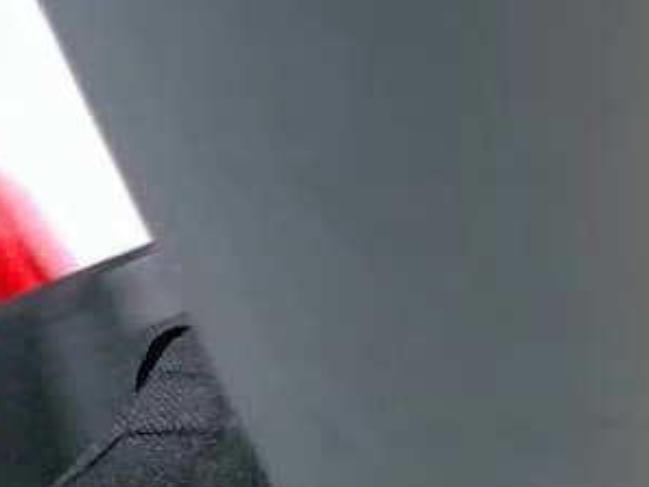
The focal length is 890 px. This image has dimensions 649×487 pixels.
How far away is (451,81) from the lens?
40mm

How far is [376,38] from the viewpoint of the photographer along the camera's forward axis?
0.132ft

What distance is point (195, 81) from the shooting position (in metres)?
0.047

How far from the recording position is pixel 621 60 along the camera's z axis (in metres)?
0.038

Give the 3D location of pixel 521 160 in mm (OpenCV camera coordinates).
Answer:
(9, -4, 41)

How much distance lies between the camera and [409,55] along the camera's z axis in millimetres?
40

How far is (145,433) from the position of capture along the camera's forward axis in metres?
0.073

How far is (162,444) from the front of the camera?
71 millimetres

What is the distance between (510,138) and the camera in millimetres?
40

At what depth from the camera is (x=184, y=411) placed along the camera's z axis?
0.243ft

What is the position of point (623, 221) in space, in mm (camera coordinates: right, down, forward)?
(15, -1, 41)

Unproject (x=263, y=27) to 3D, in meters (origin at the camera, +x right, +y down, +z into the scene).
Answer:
(-0.003, -0.010, 0.043)
